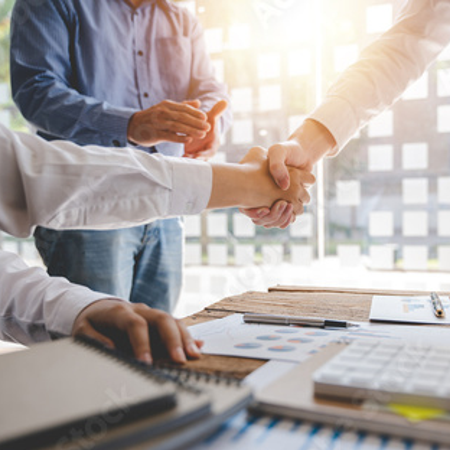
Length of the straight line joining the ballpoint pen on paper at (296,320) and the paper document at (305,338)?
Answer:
Around 66 mm.
